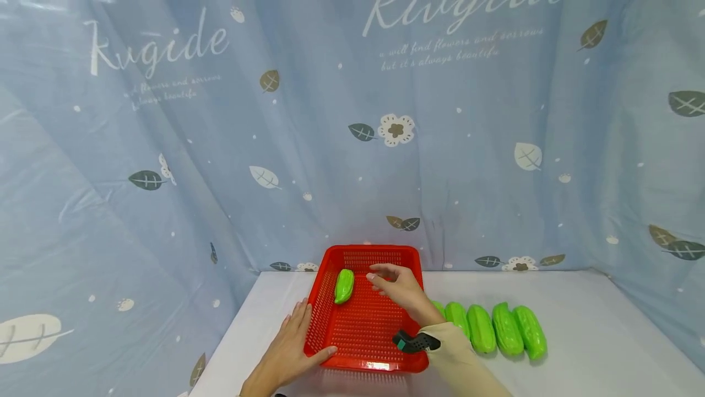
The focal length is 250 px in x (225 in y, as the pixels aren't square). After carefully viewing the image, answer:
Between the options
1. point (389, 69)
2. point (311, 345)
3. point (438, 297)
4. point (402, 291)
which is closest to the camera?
point (402, 291)

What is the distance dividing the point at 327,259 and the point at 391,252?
181mm

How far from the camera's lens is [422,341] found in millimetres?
402

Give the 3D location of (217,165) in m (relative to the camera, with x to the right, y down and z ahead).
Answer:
(-0.341, -0.091, 0.631)

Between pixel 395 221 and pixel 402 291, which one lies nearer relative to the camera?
pixel 402 291

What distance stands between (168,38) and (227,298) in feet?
2.212

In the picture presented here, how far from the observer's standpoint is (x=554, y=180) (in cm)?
58.8

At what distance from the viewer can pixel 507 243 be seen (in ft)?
2.257

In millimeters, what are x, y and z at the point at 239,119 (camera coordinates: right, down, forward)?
(-260, -197, 571)

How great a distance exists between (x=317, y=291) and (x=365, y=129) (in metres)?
0.439

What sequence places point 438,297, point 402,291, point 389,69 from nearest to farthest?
point 402,291, point 389,69, point 438,297

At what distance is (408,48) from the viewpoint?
18.56 inches

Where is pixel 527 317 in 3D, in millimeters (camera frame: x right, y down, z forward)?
(382, 292, 565)

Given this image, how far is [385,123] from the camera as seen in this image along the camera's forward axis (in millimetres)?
554

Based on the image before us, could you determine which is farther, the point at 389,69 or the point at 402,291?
the point at 389,69

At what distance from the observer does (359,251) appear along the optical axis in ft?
2.425

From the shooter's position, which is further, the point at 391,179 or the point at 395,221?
the point at 395,221

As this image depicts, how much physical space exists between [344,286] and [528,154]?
0.563 meters

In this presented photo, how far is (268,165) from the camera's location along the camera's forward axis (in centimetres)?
62.5

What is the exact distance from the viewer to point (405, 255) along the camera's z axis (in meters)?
0.695

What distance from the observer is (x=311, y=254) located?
0.784 m

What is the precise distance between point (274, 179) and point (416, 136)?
36.2 centimetres

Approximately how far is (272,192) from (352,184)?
0.211 m
